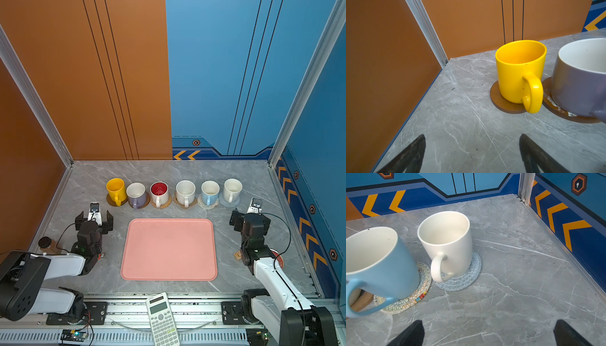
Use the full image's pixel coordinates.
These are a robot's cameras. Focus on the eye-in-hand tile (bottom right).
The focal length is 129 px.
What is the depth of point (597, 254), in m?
0.301
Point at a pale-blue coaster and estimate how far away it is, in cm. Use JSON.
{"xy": [470, 275], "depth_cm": 27.0}
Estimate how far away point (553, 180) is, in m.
0.386
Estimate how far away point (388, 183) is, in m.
0.401
